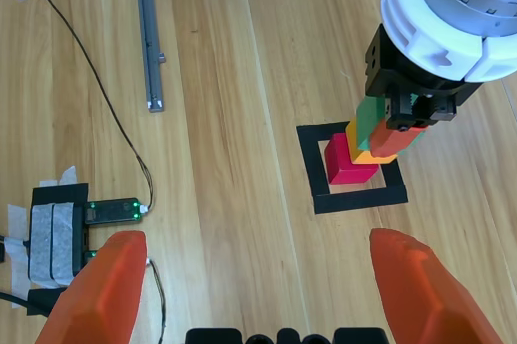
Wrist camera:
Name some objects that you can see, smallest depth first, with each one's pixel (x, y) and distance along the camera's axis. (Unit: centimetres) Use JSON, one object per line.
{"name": "red block", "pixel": [384, 142], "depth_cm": 29.1}
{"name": "yellow block", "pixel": [357, 156], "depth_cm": 35.8}
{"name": "red block", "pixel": [340, 168], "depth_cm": 38.0}
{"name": "black electronic device", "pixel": [87, 214], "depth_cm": 38.5}
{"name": "black square frame", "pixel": [394, 192], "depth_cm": 41.8}

